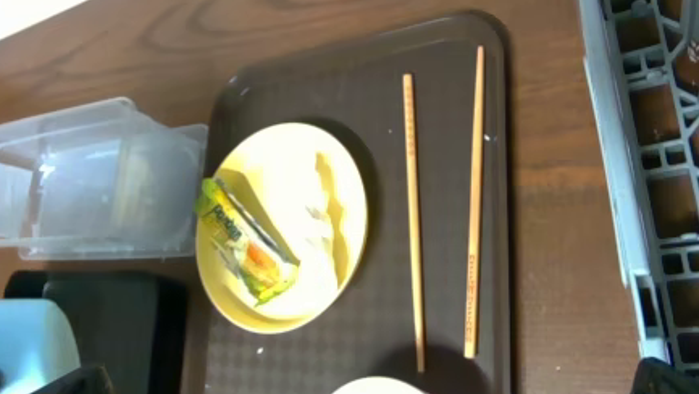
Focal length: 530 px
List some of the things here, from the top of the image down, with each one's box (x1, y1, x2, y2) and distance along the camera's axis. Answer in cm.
wooden chopstick: [463, 45, 484, 358], 37.0 cm
yellow bowl: [195, 123, 368, 334], 48.6 cm
yellow snack packet: [195, 178, 299, 305], 46.6 cm

